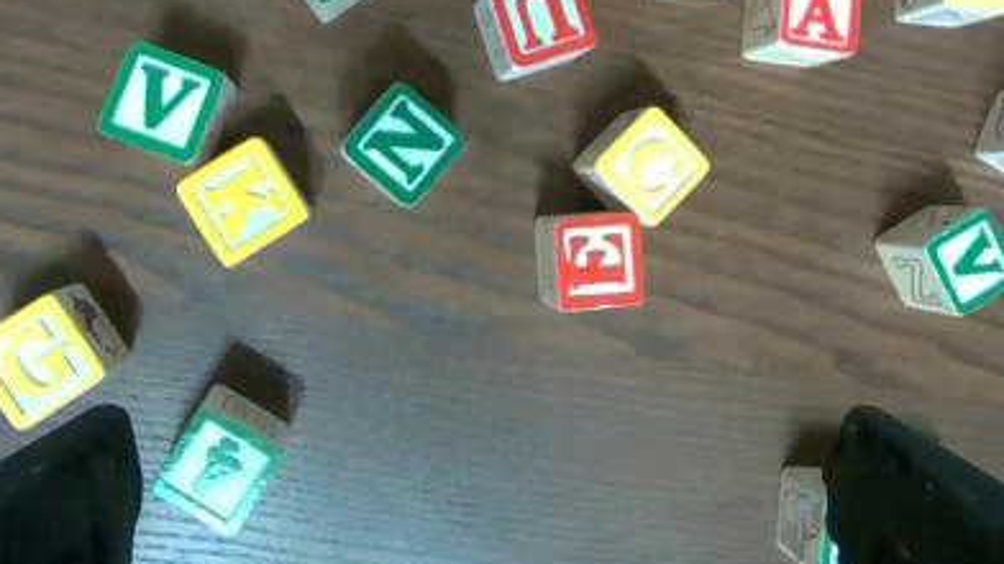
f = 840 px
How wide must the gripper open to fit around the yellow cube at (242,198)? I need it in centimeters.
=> Approx. 3.1 cm.
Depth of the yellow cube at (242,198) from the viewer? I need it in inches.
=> Approx. 10.0 in.
